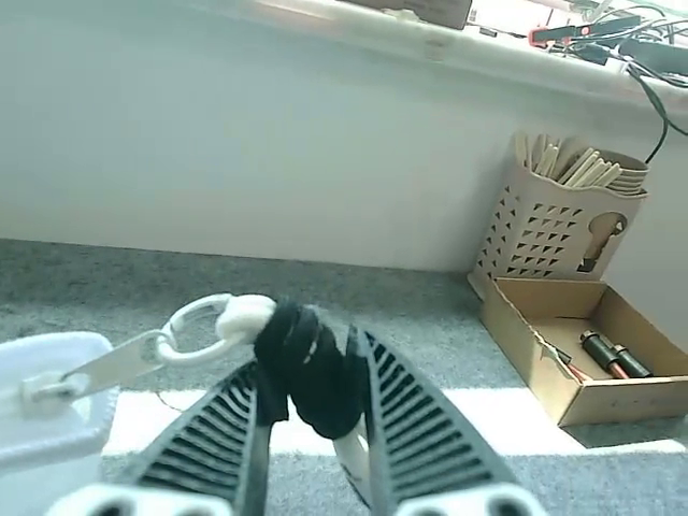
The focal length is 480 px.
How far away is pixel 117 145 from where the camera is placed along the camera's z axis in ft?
1.668

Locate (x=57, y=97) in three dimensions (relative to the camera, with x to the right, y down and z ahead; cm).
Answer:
(-29.4, -15.9, 47.6)

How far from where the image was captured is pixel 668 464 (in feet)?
1.494

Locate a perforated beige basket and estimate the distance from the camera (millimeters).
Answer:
[559,221], 607 millimeters

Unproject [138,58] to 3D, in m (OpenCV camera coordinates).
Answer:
(-0.213, -0.194, 0.472)

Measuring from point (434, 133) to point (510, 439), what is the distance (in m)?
0.338

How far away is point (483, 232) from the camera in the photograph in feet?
2.196

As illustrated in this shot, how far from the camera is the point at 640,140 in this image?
64.8cm

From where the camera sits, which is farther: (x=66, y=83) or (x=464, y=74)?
(x=464, y=74)

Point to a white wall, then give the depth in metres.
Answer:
(270, 140), 0.531 metres

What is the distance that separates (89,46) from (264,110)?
0.559ft

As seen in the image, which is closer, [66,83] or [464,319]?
[66,83]

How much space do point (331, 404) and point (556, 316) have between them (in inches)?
24.00

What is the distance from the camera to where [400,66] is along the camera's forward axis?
521mm

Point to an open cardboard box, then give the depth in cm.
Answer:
(581, 355), 59.7 cm

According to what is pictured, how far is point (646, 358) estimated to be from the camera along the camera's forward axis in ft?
1.971

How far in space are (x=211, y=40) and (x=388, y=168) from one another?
9.13 inches

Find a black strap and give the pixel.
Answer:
(306,366)

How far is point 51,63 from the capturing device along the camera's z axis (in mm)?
461

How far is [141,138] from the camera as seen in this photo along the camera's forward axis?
1.667 ft
